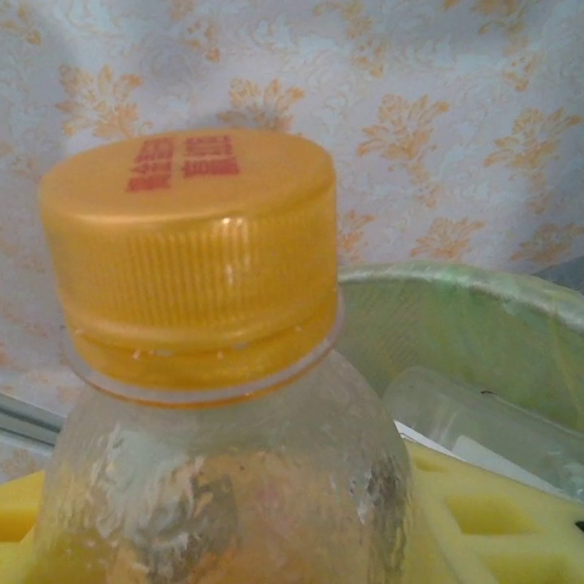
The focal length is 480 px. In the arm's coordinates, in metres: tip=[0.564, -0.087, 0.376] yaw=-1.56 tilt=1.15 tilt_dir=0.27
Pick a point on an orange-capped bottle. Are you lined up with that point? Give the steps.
Orange-capped bottle: at (203, 269)
Spot straight below the gripper: (238, 470)
Gap right in the image ≈ 0.022 m, ignoring height (the point only appears left of the landing spot because of the viewpoint)
Gap up in the image ≈ 0.010 m
Image right, in the arm's axes = (cos(yaw), sin(yaw)) = (cos(-1.56), sin(-1.56)) = (0.011, -1.000)
Image up, in the arm's axes = (-sin(yaw), cos(yaw)) = (1.000, 0.011)
Move = gap right * image right + gap up * image up = 0.022 * (0.011, -1.000) + 0.010 * (1.000, 0.011) = (0.010, -0.022) m
New position = tip + move = (0.564, -0.087) + (0.010, -0.022) = (0.574, -0.109) m
Distance to move = sqrt(0.010^2 + (-0.022)^2) = 0.024 m
Lined up (within 0.02 m)? 0.024 >= 0.02, so no
